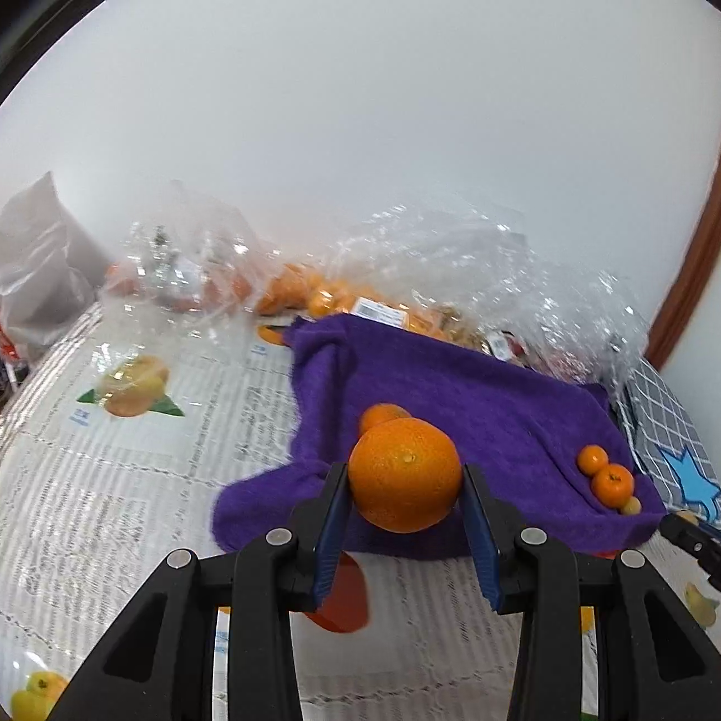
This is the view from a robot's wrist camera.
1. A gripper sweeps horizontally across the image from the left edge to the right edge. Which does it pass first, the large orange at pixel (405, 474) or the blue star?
the large orange
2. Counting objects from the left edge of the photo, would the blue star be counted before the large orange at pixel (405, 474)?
no
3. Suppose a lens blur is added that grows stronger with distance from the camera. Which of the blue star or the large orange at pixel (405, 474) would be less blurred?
the large orange
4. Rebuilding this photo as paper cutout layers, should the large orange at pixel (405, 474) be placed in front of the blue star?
yes
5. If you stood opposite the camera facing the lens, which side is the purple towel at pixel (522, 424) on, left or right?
left
